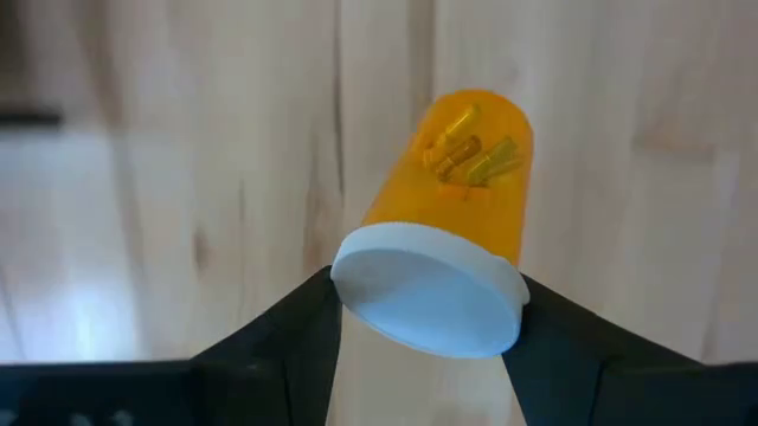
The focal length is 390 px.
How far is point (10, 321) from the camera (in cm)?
25.6
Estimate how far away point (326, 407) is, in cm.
8.5
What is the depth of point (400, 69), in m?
0.182
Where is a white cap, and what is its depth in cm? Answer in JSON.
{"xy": [435, 291], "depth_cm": 8.1}
